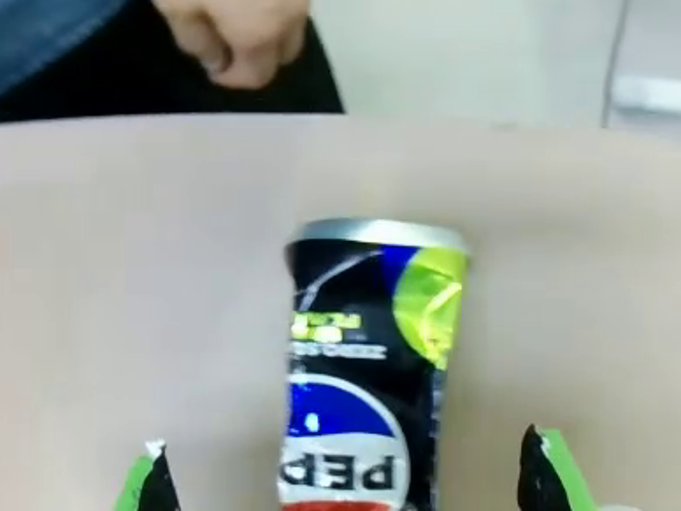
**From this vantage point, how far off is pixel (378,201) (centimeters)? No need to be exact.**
18 centimeters

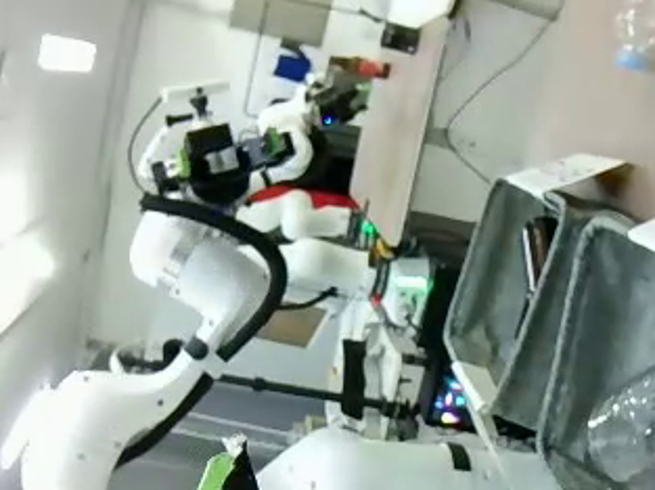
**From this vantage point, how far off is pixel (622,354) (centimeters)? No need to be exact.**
58 centimeters

